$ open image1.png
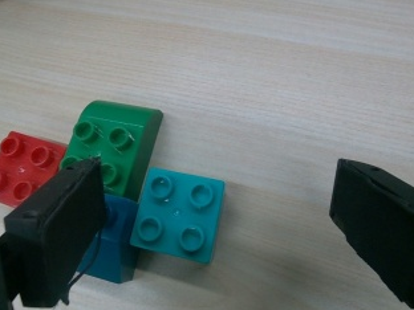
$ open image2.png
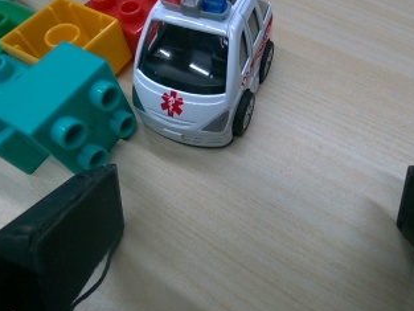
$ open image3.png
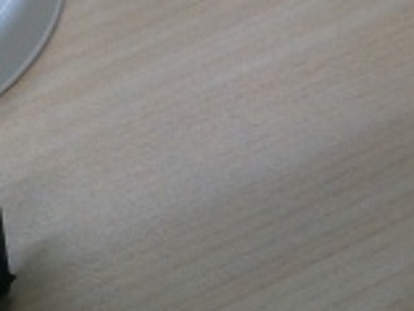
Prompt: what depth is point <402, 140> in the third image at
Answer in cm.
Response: The distance from the camera to point <402, 140> in the third image is 11.3 cm.

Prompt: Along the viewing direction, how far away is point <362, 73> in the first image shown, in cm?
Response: The camera sees point <362, 73> in the first image shown at a depth of 14.6 cm.

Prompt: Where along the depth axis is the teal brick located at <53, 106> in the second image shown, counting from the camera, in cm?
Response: Measured from the camera, the teal brick located at <53, 106> in the second image shown is 8.6 cm away.

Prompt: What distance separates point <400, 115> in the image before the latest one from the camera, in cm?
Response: Point <400, 115> in the image before the latest one lies at roughly 11.0 cm from the camera.

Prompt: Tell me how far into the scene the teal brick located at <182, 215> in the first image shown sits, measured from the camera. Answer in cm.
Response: The teal brick located at <182, 215> in the first image shown lies at roughly 11.1 cm from the camera.

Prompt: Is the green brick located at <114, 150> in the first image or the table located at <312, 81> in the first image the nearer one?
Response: Out of the green brick located at <114, 150> in the first image and the table located at <312, 81> in the first image, closest to the camera is the green brick.

